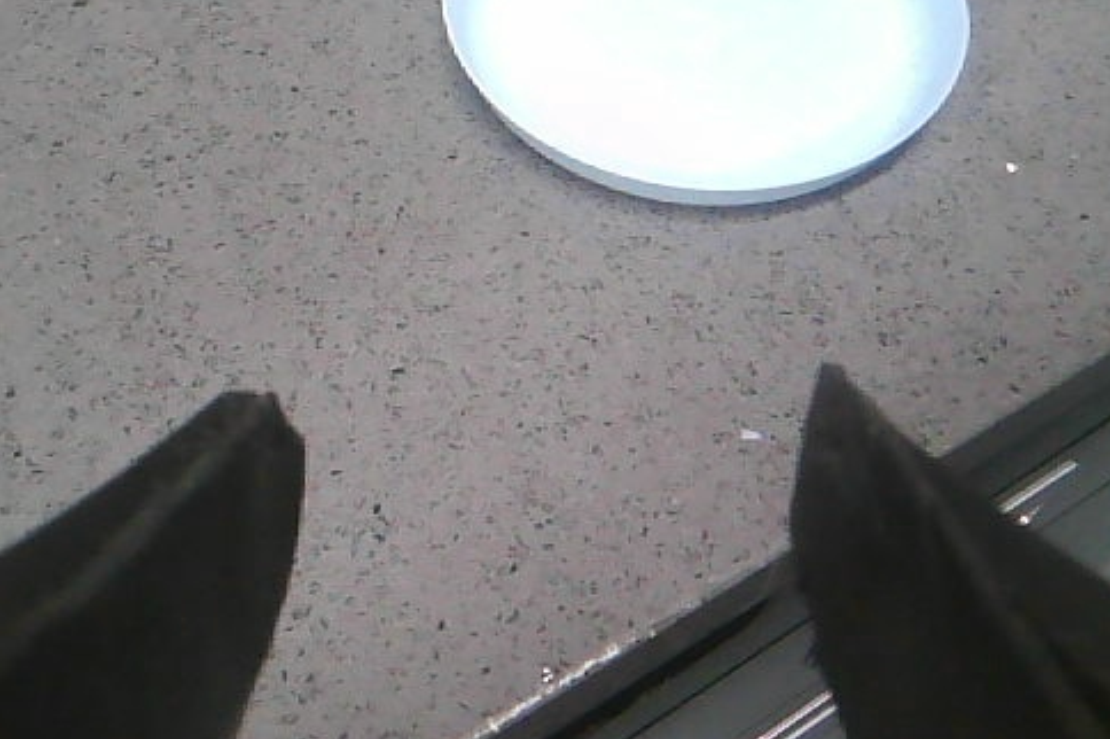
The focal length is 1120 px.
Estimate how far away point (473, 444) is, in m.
0.306
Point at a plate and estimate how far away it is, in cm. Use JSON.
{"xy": [702, 17], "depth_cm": 40.4}
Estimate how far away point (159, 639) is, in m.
0.088
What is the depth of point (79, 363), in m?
0.322
